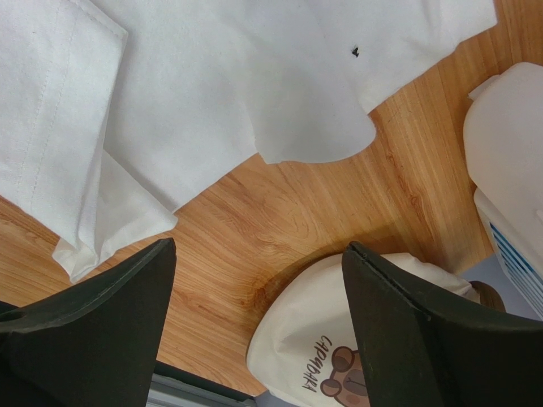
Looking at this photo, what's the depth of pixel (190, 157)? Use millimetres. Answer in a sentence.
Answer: Relative to the camera, pixel (190, 157) sits at a depth of 205 millimetres.
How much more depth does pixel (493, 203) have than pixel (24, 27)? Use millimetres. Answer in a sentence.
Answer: Along the optical axis, pixel (493, 203) lies beyond pixel (24, 27) by 104 millimetres.
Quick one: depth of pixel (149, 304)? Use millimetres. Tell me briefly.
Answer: The camera sees pixel (149, 304) at a depth of 114 millimetres.
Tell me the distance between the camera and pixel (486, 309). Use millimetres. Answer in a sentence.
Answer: In this image, the depth of pixel (486, 309) is roughly 79 millimetres.
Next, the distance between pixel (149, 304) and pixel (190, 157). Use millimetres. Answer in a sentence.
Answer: The direct distance between pixel (149, 304) and pixel (190, 157) works out to 109 millimetres.
